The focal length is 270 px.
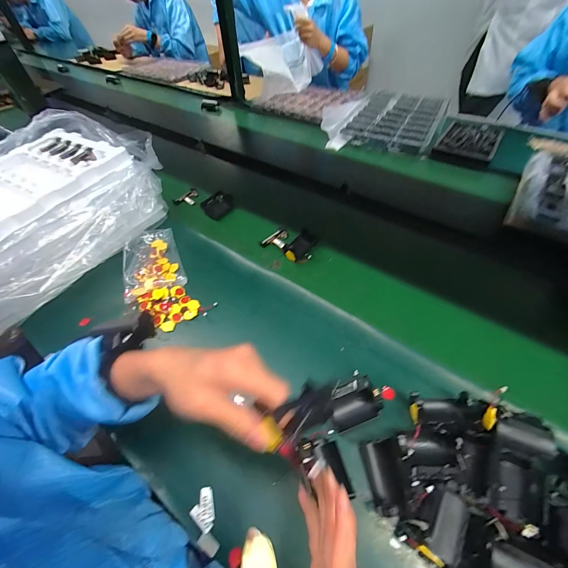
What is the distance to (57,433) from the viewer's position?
0.307m

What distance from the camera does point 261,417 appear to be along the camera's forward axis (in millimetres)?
238

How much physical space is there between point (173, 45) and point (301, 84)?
1039 millimetres

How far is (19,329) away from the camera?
507mm

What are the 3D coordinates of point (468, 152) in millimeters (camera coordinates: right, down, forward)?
(514, -366, 757)

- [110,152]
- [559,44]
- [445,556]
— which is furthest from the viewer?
[559,44]

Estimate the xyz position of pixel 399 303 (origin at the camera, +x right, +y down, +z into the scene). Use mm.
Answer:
(222, 38, 523)

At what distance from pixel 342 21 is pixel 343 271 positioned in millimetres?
1057

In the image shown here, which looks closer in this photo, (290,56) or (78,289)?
(78,289)

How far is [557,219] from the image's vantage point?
523 mm

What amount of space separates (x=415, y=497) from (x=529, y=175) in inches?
27.21

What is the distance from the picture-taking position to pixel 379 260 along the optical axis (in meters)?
0.567

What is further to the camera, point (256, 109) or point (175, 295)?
point (256, 109)

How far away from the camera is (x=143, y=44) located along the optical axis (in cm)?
157.5

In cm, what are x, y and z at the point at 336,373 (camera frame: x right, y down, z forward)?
(8.4, 14.4, 44.1)

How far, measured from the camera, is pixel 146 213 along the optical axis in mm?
619

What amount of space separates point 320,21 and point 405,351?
1.286 metres

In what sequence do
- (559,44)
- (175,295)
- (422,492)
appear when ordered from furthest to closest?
1. (559,44)
2. (175,295)
3. (422,492)

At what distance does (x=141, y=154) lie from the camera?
71.5 cm

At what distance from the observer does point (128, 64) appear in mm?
1660

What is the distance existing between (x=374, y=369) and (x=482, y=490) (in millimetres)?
176

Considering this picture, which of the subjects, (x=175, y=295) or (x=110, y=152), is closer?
(x=175, y=295)

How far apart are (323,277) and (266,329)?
15.4cm
